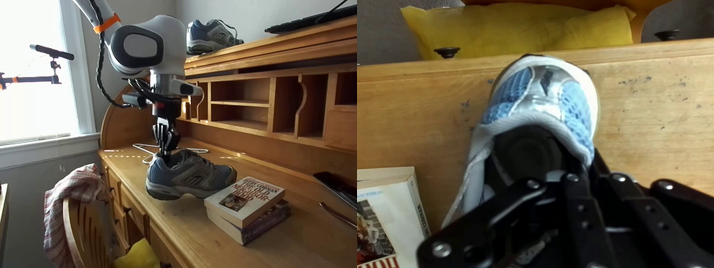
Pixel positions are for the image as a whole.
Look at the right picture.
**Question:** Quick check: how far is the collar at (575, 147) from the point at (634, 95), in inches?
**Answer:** Approximately 6.0 inches.

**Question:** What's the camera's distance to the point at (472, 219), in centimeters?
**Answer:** Approximately 9.7 centimeters.

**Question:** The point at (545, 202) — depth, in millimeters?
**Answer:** Approximately 120 millimeters.

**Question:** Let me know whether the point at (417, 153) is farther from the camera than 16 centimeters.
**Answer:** Yes.

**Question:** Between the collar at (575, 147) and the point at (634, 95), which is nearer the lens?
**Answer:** The collar at (575, 147).

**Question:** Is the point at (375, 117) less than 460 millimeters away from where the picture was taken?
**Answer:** Yes.

